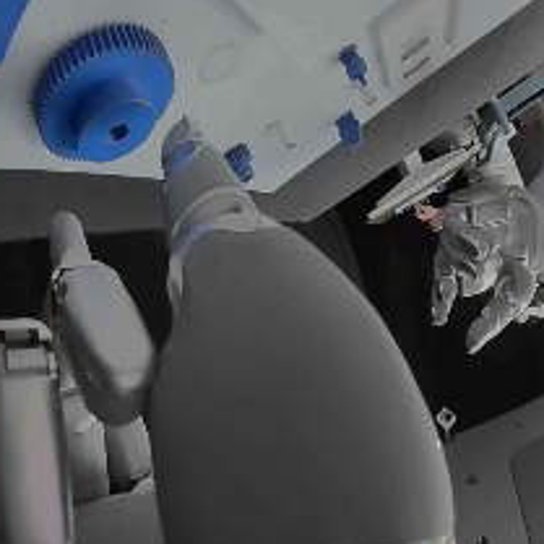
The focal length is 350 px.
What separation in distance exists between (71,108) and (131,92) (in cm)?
2.3

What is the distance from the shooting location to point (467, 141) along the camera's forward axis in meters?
1.62

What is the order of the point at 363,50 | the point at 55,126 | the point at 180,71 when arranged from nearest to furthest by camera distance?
the point at 55,126, the point at 180,71, the point at 363,50

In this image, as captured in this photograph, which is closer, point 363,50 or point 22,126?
point 22,126

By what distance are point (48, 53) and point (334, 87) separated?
0.21m

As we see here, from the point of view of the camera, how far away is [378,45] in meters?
0.22

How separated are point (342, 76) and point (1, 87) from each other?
224 millimetres

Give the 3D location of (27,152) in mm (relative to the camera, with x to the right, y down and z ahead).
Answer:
(-112, -48, 134)

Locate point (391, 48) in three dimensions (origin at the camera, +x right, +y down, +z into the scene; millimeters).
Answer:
(89, -121, 227)

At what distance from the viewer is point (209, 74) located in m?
0.17

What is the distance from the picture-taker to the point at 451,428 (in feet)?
9.06

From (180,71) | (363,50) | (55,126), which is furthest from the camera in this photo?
(363,50)

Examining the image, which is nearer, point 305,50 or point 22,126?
point 22,126

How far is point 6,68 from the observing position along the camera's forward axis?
91 mm

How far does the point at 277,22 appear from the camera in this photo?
0.14 meters

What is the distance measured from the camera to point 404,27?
0.686 feet

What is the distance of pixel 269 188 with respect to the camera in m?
0.41

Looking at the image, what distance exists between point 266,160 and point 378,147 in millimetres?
270

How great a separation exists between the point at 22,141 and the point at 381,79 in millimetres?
278

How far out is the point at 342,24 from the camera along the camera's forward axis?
188 millimetres

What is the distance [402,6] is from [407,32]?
24 mm

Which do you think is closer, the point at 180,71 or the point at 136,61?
the point at 136,61

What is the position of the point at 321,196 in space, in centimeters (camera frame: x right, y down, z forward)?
(9.1, -10.7, 63.6)
